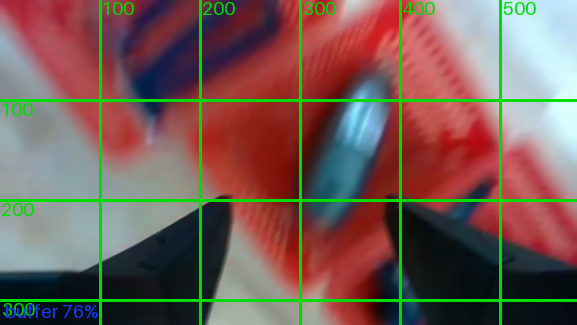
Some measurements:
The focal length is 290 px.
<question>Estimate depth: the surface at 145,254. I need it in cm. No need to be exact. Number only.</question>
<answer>6</answer>
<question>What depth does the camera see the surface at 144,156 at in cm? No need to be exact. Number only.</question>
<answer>21</answer>
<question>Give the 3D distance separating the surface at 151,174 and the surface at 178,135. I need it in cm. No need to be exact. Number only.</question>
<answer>3</answer>
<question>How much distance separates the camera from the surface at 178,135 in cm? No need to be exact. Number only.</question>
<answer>21</answer>
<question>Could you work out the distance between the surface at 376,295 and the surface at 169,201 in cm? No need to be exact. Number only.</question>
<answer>16</answer>
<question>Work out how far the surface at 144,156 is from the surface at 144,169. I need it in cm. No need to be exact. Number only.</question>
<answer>1</answer>
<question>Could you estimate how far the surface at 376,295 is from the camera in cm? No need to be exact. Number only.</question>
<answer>21</answer>
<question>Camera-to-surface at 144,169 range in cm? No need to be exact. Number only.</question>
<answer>21</answer>
